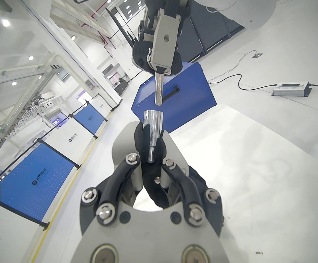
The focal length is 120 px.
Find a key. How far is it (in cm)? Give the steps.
Position in the image: (157, 86)
Endpoints: (159, 74), (159, 105)
Size in pixels = 105 − 74 = 31 px
Real size ≈ 3.3 cm
Depth = focal length × real size / size in pixels = 120 × 3.3 / 31 = 12.8 cm
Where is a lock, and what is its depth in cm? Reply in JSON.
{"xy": [152, 124], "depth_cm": 11.8}
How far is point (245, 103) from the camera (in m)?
1.30
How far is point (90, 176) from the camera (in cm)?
237.5
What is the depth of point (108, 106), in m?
6.22
